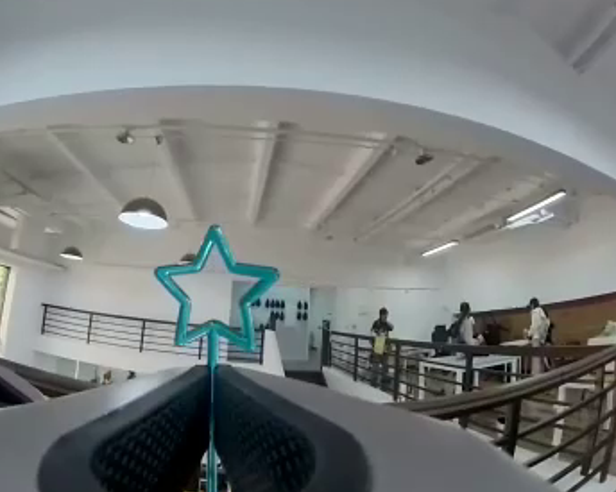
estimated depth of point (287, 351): 5.5 metres
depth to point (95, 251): 4.5 metres
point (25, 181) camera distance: 2.7 metres
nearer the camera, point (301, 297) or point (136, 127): Point (136, 127)
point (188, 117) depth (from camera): 1.0 metres
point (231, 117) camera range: 1.0 metres
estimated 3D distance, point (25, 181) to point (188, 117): 4.3 metres
